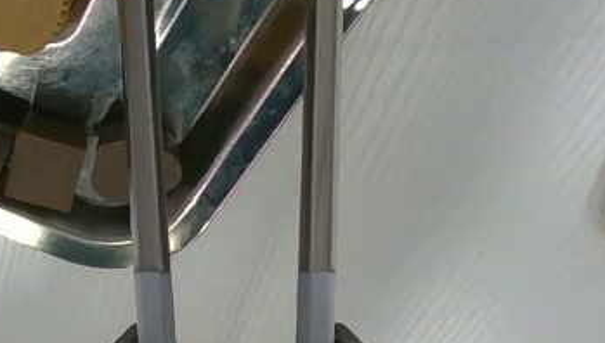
<question>Would the spot at (44,6) be farther from the viewpoint than the spot at (508,85)?</question>
<answer>No</answer>
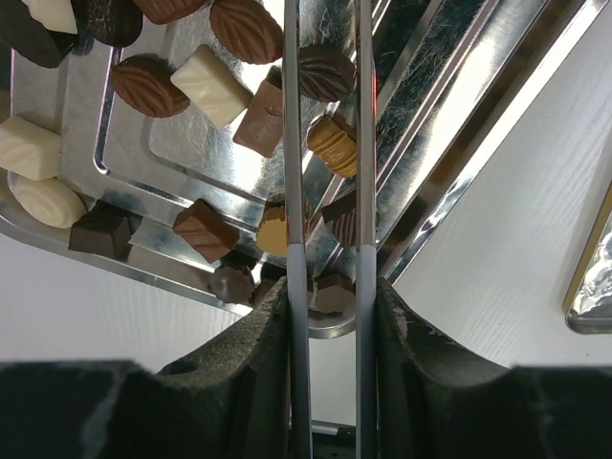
<question>Would the spot at (24,375) be farther from the viewpoint than the spot at (318,180)?</question>
<answer>No</answer>
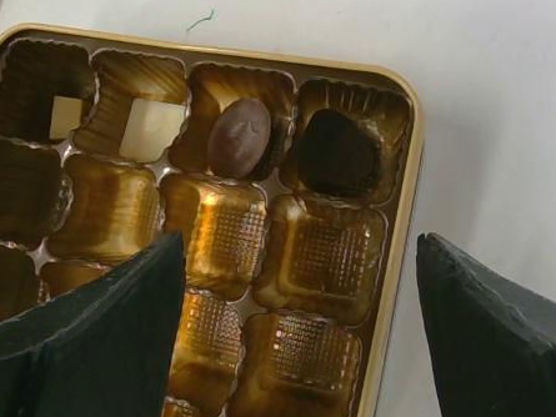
<question>Would the spot at (297,251) be farther from the viewpoint than the spot at (124,322)?</question>
<answer>Yes</answer>
